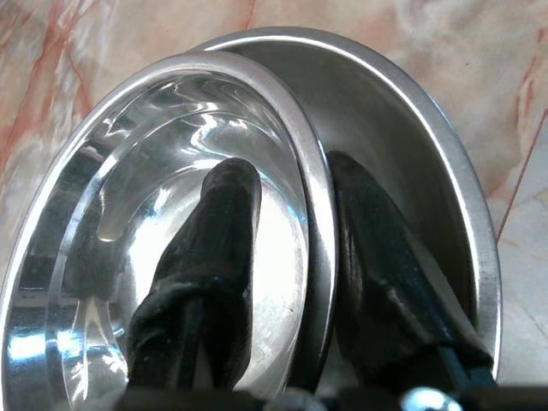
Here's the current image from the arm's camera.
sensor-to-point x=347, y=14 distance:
16 centimetres
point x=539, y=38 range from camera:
12 centimetres
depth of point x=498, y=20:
12 centimetres
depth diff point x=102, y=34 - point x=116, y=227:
12 centimetres
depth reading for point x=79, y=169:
15 centimetres
